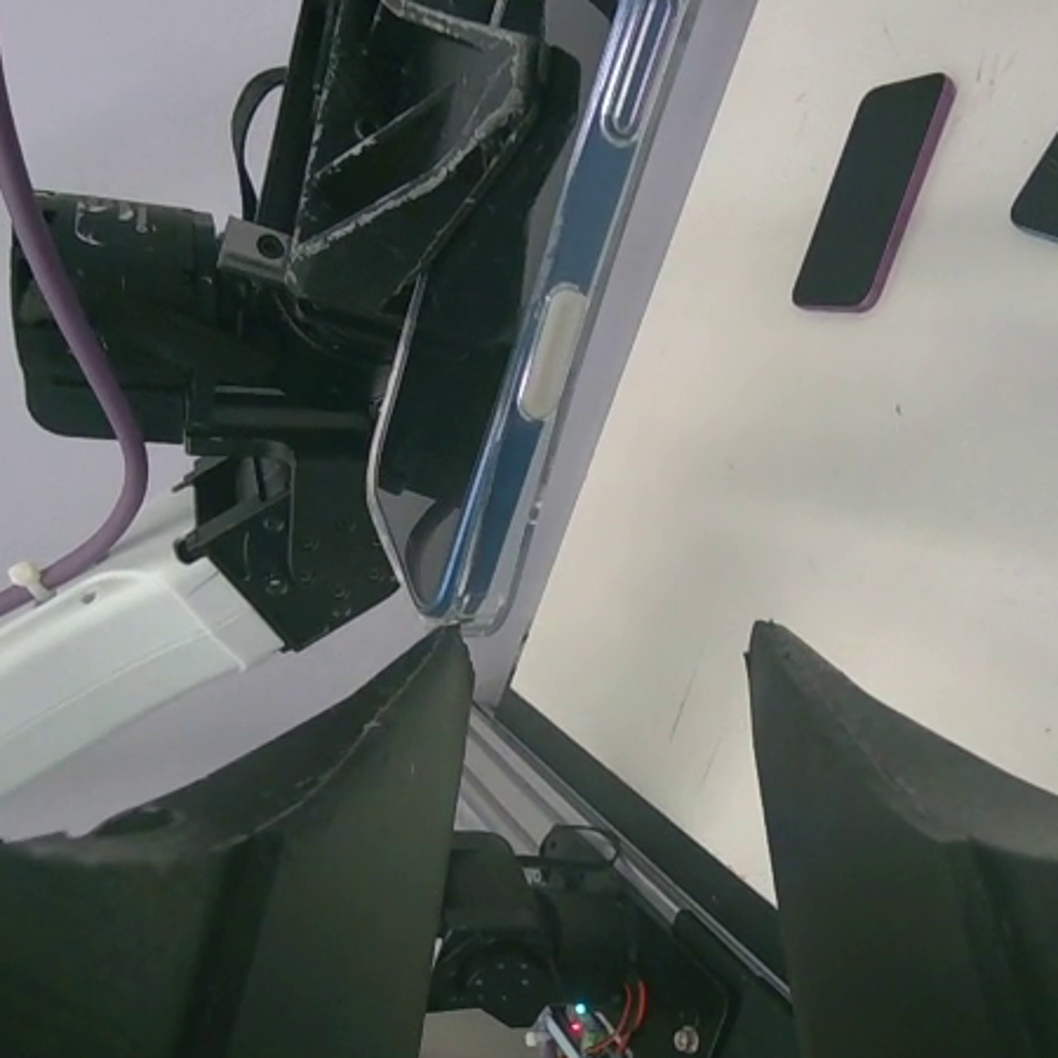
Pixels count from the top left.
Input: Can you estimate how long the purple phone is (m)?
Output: It's 0.149 meters long.
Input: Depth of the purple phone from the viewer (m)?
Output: Depth: 0.549 meters.
